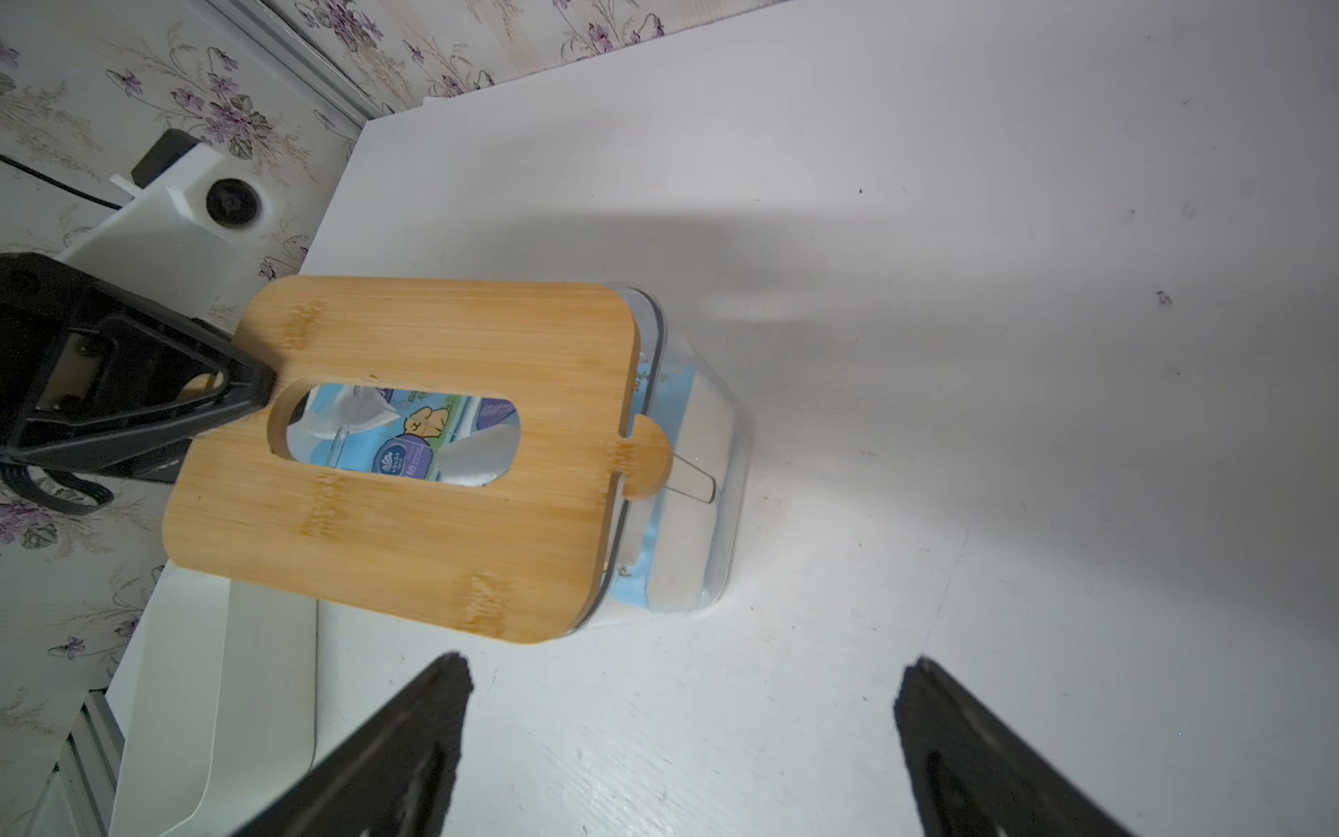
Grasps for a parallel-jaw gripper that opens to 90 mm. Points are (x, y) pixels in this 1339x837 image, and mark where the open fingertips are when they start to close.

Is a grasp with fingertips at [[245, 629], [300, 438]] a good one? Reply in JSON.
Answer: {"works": false, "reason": "off_balance"}

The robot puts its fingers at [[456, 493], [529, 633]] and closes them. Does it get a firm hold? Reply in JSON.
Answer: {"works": false, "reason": "too_narrow"}

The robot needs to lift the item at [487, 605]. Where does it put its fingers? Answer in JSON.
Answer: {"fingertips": [[438, 455], [445, 272]]}

